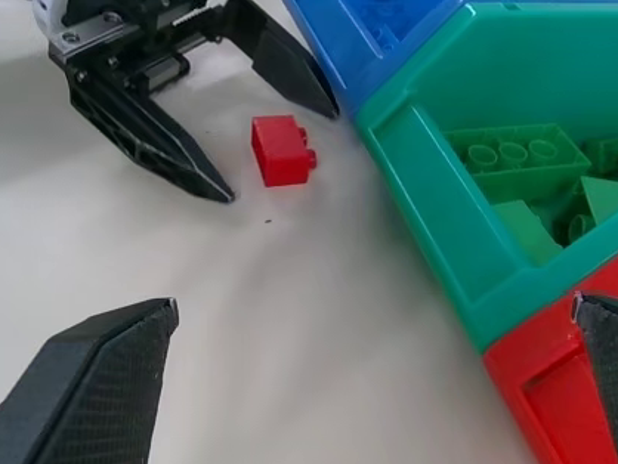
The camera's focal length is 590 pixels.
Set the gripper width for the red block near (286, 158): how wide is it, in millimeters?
24 mm.
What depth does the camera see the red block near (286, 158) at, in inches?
10.0 in.
